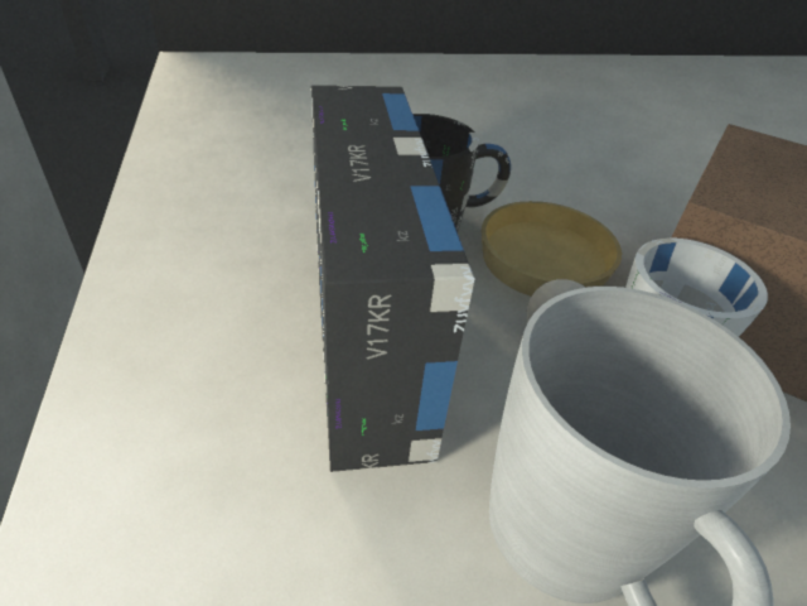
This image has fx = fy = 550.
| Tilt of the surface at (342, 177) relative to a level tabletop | 0° |
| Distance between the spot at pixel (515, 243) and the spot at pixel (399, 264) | 242 millimeters |
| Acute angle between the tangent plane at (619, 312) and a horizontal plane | 89° |
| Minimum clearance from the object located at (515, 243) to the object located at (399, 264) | 64 millimeters |
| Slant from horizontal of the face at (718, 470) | 87° |
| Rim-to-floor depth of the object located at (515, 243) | 15 millimeters |
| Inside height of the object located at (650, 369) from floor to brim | 104 millimeters |
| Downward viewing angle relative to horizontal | 42° |
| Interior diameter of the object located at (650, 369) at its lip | 84 millimeters |
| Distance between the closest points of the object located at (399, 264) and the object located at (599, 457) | 23 millimeters |
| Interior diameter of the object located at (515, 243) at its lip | 96 millimeters |
